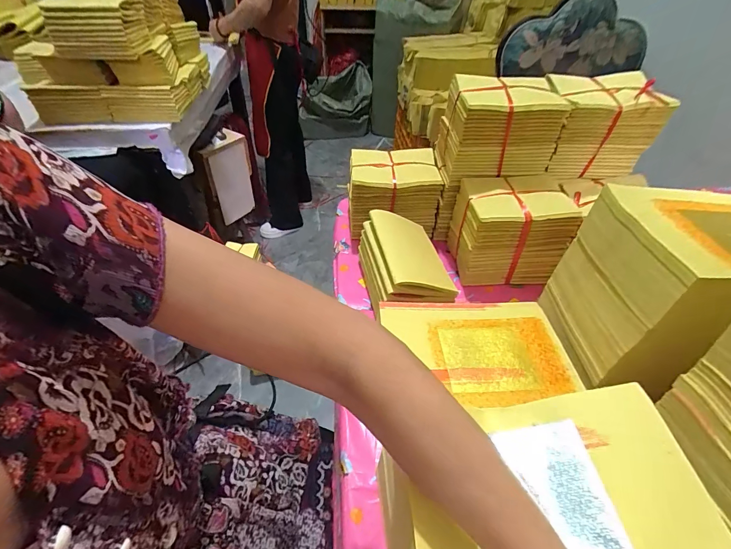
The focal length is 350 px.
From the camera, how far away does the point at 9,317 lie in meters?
0.158

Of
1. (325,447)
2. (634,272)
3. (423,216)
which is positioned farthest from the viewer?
(423,216)

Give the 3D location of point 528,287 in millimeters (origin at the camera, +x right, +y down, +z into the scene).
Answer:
(289, 23, 616)

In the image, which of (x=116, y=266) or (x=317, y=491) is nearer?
(x=116, y=266)

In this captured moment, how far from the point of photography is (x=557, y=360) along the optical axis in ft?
1.401

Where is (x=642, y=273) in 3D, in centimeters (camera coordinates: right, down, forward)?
(28.0, -0.1, 35.1)

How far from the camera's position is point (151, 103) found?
0.846 m

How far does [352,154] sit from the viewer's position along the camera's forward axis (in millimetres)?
657

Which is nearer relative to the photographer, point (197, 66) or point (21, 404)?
point (21, 404)

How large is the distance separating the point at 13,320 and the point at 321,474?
0.517 metres

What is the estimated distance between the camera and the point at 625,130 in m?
0.537

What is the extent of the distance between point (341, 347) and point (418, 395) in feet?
0.179

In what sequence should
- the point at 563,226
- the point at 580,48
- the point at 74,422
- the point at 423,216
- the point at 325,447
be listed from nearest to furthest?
the point at 74,422
the point at 563,226
the point at 325,447
the point at 423,216
the point at 580,48

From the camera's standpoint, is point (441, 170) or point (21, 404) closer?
point (21, 404)

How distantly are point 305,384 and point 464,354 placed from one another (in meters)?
0.259

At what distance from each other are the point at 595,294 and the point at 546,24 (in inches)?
36.17

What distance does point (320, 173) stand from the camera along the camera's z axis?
2.454 m

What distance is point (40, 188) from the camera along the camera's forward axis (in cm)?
16.3

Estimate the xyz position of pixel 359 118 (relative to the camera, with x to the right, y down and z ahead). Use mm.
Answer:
(-42, -1171, 2606)

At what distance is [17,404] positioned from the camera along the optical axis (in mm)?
158

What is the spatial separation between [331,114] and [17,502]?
2734 millimetres

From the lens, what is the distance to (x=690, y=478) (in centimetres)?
25.1

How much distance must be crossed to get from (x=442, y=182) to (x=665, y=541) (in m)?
0.509
